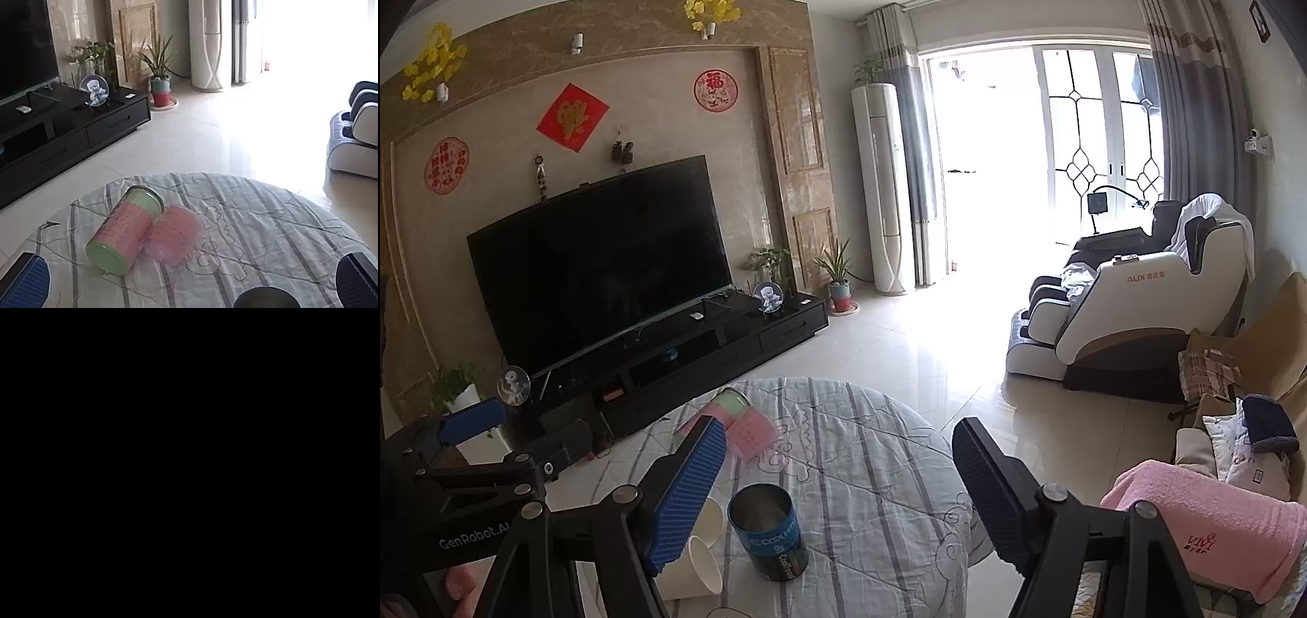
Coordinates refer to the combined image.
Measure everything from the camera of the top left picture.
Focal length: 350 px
Where along the depth axis is the pink cup at (176,235), counting from the camera? No need to be exact.
0.5 meters
Where along the depth axis is the black stand at (19,161), counting from the camera? No need to be exact.
1.7 meters
Where along the depth axis is the pink-and-green can at (126,238), counting from the camera? No need to be exact.
0.5 meters
Where along the depth axis is the surface at (39,208), counting from the camera? No need to be exact.
1.7 meters
Where along the depth axis is the surface at (81,205), counting from the camera? No need to be exact.
0.6 meters
Where along the depth axis is the surface at (27,149), counting from the camera? No need to be exact.
1.8 meters
